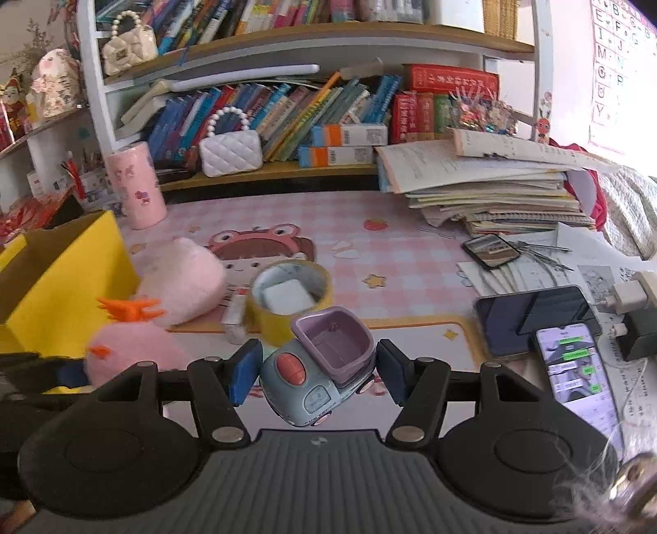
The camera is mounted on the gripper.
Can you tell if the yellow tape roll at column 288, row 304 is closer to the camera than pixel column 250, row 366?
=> no
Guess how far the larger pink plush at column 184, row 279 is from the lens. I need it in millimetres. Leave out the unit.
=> 290
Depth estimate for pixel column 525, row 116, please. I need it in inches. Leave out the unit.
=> 18.7
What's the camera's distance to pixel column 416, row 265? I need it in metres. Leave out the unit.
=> 0.378
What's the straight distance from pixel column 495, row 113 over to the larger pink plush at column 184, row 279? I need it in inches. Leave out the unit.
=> 25.4
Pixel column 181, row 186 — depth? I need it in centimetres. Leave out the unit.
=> 62.2
